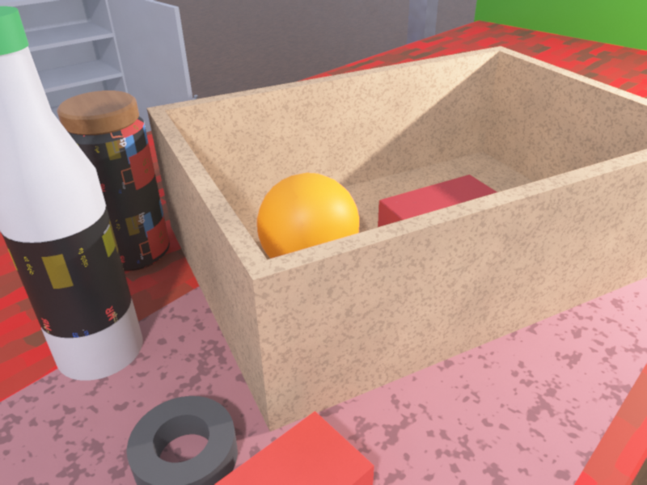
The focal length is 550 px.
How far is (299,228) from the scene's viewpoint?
0.412m

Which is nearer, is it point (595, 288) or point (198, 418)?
point (198, 418)

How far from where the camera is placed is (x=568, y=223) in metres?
0.369

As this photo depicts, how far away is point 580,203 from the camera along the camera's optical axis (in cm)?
36.3

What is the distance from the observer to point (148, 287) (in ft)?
1.514

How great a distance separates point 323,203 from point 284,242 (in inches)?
1.63

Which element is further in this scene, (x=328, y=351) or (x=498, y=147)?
(x=498, y=147)

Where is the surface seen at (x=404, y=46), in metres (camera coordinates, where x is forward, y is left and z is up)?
(1.035, -0.152, 0.367)

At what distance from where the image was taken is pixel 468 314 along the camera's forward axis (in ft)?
1.220

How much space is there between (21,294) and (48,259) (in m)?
0.167

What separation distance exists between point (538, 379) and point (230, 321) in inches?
8.26

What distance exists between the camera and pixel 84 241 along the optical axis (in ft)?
1.067

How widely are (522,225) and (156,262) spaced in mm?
310

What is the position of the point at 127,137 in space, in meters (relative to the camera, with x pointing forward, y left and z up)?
(0.415, 0.147, 0.079)

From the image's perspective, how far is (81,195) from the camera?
31.4 cm

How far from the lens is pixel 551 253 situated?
37.9 cm

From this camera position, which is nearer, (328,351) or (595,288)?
(328,351)
